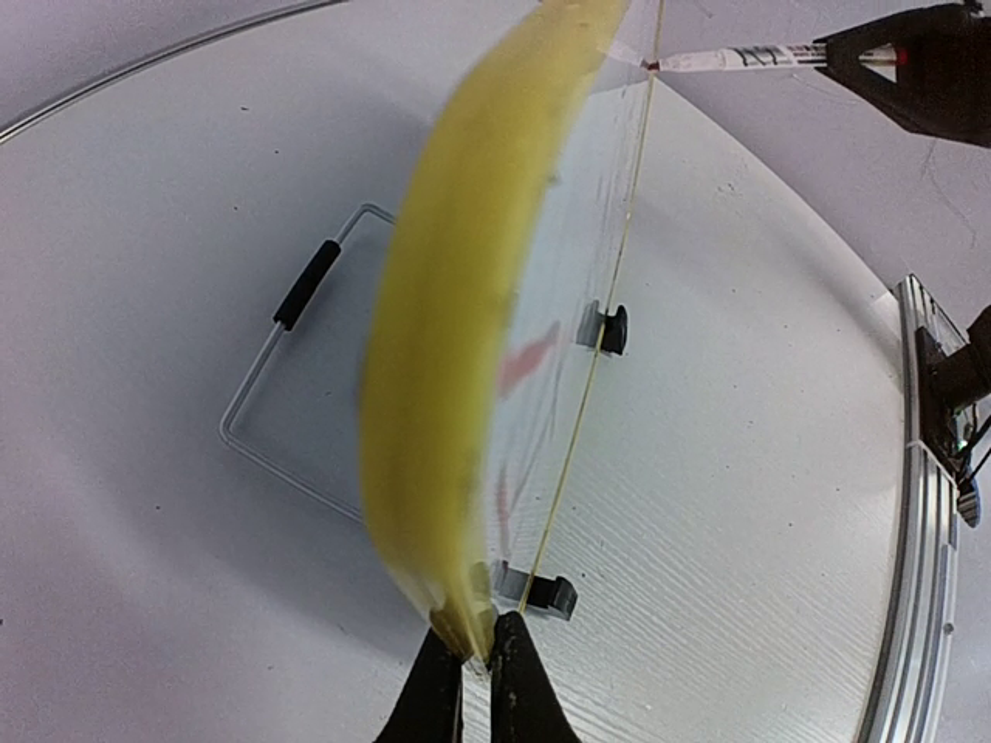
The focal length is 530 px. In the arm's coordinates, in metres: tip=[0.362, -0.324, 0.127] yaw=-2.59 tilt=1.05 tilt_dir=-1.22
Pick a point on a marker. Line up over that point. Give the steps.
Marker: pixel (799, 54)
Going straight down, the gripper lands at: (384, 643)
Error right in the image ≈ 0.120 m
Error up in the image ≈ 0.199 m
Image right, in the arm's axes = (cos(yaw), sin(yaw)) = (cos(-2.59), sin(-2.59)) = (-0.852, -0.524)
Image up, in the arm's axes = (-sin(yaw), cos(yaw)) = (0.524, -0.852)
Move = error right · image right + error up · image up = 0.120 · (-0.852, -0.524) + 0.199 · (0.524, -0.852) = (0.002, -0.232) m
New position = tip + move = (0.362, -0.324) + (0.002, -0.232) = (0.364, -0.556) m
Length of the move = √(0.002² + (-0.232)²) = 0.232 m
Lined up before the move (within 0.02 m)? 0.232 ≥ 0.02, so no
